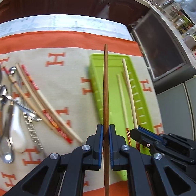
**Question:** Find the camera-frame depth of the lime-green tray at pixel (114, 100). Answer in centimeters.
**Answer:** 26.6 centimeters

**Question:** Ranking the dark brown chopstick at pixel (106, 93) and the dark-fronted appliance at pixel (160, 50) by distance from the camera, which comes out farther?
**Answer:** the dark-fronted appliance

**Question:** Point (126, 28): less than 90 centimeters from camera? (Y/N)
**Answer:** Y

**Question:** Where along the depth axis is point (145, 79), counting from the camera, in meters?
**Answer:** 0.323 meters

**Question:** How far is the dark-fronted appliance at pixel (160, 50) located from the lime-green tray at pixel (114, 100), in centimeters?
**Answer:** 62.3 centimeters

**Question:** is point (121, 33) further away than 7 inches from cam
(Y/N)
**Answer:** Y

